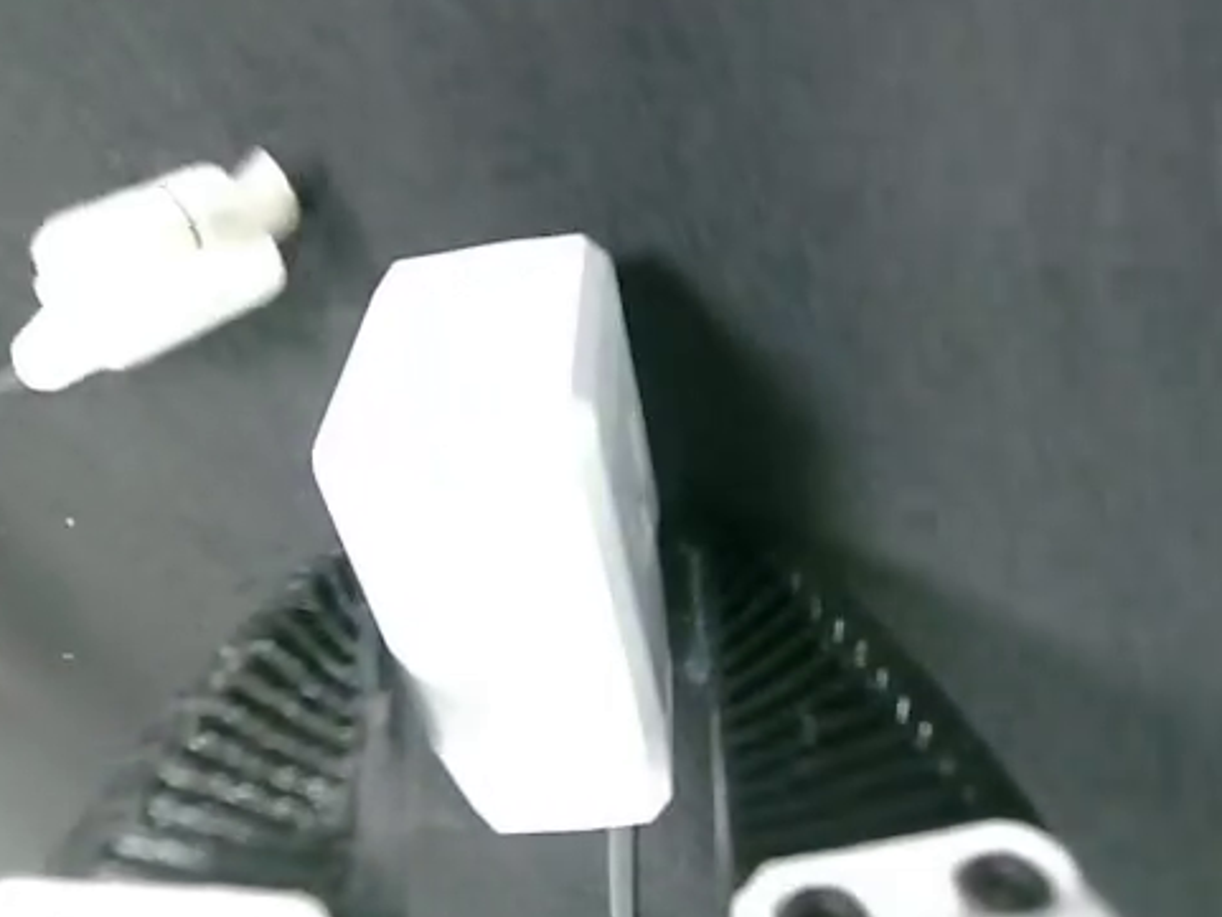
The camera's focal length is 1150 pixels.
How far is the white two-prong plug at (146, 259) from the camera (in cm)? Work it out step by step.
Actual span ~ 1.8 cm
Edges: (122, 189), (177, 344)
Span in pixels = sqrt((177 - 122)**2 + (344 - 189)**2) = 164 px
Distance = focal length * actual span / span in pixels = 1150 * 1.8 / 164 = 12.6 cm
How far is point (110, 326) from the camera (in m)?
0.129
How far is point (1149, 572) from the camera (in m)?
0.105
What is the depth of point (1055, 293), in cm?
9.5
